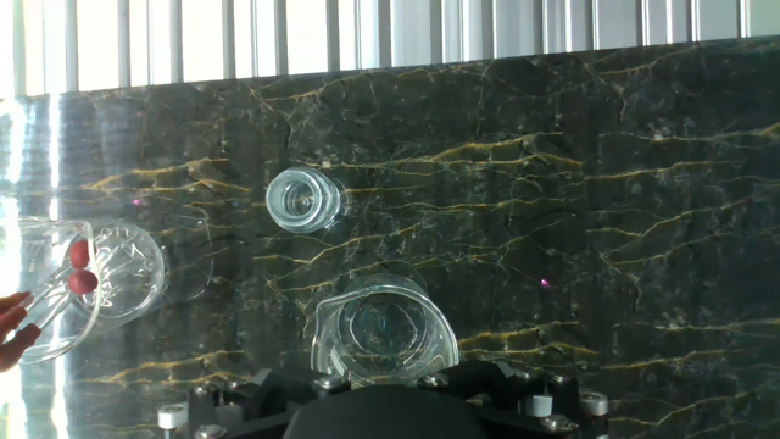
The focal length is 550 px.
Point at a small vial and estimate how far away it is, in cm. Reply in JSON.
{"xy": [301, 194], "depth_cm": 37.4}
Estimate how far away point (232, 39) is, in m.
0.42
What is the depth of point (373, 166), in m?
0.42
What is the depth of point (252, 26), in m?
0.42
